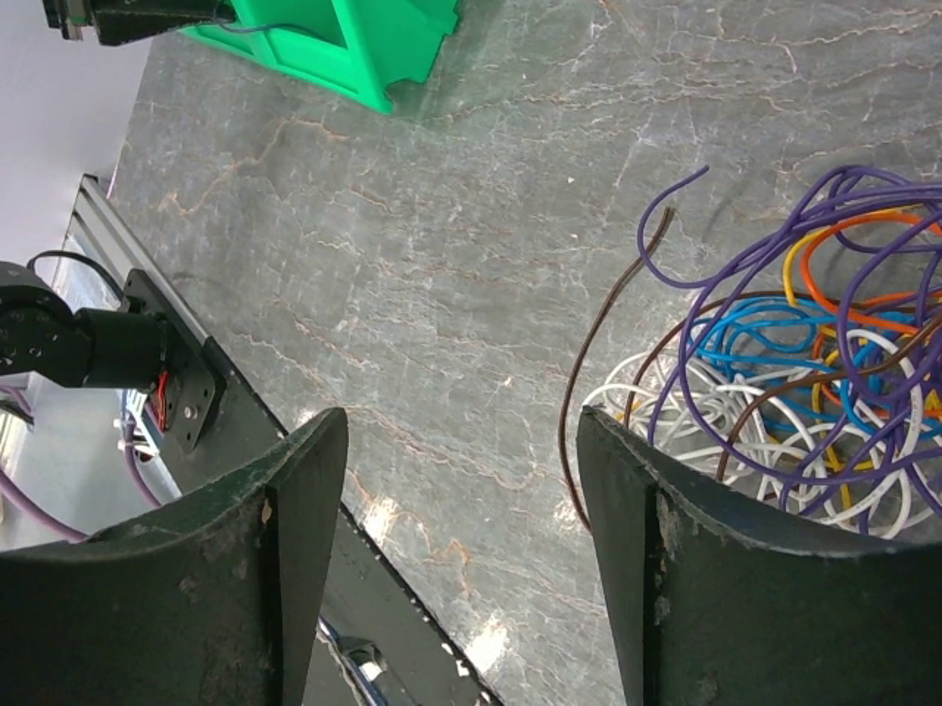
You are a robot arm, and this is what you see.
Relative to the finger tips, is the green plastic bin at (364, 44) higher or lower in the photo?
higher
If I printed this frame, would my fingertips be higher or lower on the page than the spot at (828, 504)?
higher
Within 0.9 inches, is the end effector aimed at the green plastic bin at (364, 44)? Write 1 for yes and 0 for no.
0
